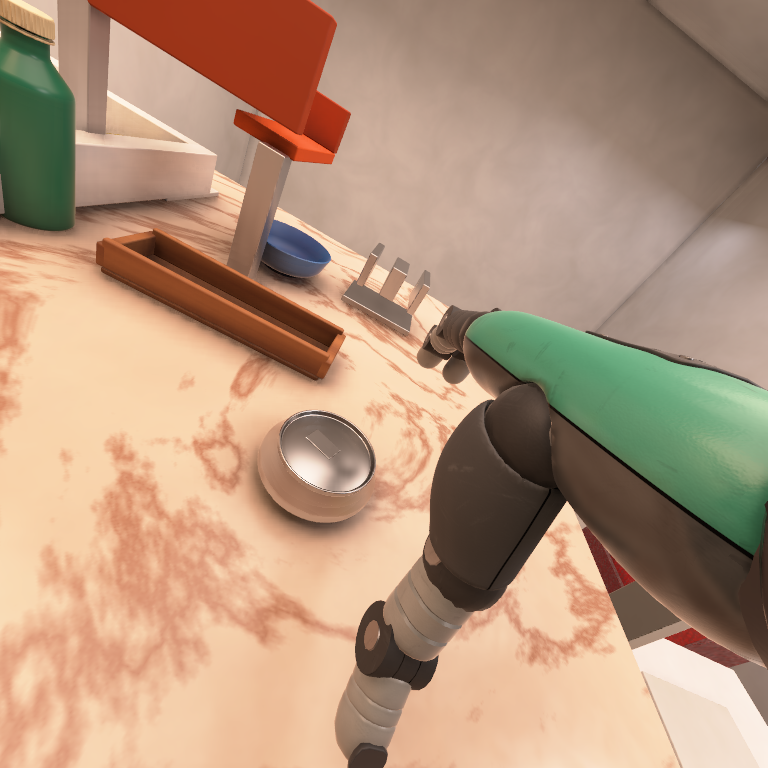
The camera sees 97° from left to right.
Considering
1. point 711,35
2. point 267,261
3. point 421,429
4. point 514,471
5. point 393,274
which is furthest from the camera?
point 711,35

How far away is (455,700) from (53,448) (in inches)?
10.60

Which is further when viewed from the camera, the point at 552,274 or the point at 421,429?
the point at 552,274

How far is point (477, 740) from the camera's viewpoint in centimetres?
18.6

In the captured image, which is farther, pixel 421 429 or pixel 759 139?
pixel 759 139

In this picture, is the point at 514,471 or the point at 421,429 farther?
the point at 421,429

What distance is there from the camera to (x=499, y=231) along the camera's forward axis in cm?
308.0

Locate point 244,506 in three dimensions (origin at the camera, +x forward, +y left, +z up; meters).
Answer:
(0.219, 0.090, -0.079)

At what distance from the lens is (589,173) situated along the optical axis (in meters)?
2.778

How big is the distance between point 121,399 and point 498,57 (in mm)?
3446

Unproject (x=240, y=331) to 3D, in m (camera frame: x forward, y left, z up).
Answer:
(0.327, 0.138, 0.050)

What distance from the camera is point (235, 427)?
0.856ft

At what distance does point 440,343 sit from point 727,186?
398.5cm

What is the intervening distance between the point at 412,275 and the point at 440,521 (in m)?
3.468

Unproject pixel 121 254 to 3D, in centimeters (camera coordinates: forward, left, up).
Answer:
(30.1, 23.2, 11.5)

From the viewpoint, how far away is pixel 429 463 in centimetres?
34.1

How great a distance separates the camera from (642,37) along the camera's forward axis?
2347mm

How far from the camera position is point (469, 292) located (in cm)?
339.7

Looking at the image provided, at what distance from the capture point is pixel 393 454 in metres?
0.325

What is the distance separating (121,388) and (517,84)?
3438 millimetres

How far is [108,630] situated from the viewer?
0.490ft

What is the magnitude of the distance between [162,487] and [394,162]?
131.55 inches

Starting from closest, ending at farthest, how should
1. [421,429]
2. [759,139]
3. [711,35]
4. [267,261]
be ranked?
1. [421,429]
2. [267,261]
3. [711,35]
4. [759,139]
